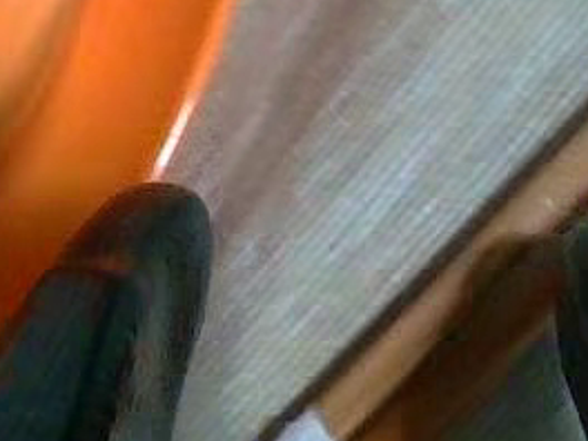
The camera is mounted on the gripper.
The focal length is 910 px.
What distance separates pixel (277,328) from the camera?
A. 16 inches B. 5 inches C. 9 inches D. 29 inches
B. 5 inches

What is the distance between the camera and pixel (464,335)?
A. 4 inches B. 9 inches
A. 4 inches

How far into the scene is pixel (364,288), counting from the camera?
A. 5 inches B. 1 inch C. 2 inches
A. 5 inches

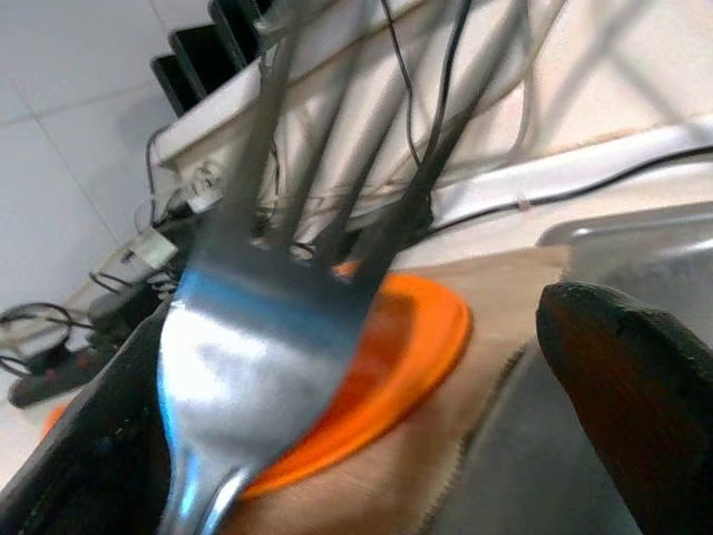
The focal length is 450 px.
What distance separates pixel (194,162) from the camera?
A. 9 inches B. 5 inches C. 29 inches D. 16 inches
C. 29 inches

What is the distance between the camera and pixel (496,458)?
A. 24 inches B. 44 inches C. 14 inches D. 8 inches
D. 8 inches

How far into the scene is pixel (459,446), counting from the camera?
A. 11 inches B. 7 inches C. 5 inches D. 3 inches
B. 7 inches

